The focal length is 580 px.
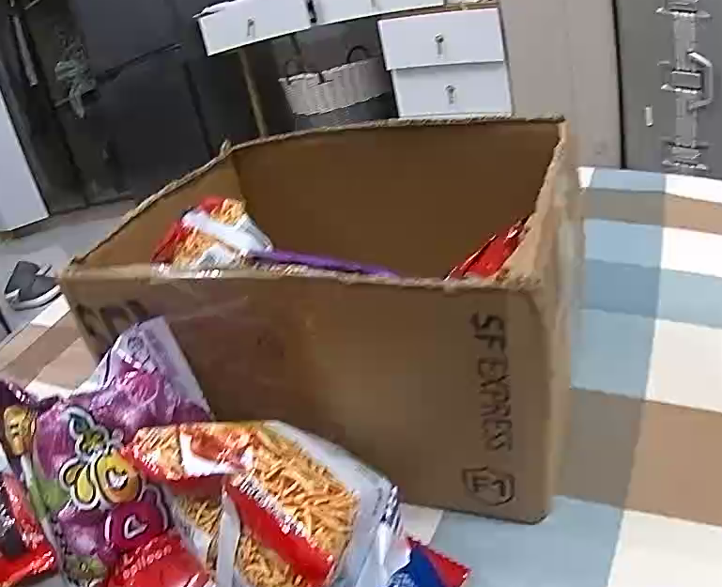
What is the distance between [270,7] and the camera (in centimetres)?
198.5

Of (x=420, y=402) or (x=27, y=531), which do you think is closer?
(x=420, y=402)

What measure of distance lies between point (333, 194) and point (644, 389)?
0.228 m

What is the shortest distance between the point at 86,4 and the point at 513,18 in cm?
189.6

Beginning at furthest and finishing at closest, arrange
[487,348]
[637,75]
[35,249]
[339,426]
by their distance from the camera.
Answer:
[35,249] > [637,75] > [339,426] > [487,348]

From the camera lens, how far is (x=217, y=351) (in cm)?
23.3

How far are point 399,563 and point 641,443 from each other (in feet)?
0.432

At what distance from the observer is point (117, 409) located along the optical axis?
0.708 feet

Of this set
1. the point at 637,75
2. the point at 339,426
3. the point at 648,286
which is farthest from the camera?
the point at 637,75

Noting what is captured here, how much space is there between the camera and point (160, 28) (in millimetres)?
2178

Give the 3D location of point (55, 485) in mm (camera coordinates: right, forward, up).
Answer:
(-124, 199, -69)

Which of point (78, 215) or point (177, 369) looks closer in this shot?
point (177, 369)

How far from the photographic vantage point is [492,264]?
9.95 inches

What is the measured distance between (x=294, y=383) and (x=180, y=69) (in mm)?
2382

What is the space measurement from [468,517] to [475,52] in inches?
72.37

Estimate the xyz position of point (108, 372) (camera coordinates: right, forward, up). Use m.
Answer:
(-0.109, 0.230, -0.029)

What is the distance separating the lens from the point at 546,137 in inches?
12.08

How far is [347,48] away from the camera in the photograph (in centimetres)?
224.6

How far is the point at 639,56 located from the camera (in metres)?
1.513

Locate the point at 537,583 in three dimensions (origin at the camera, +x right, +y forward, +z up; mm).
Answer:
(68, 194, -110)

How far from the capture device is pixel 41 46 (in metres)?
2.663

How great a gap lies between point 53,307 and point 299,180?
1.120 ft

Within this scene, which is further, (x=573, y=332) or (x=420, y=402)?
(x=573, y=332)
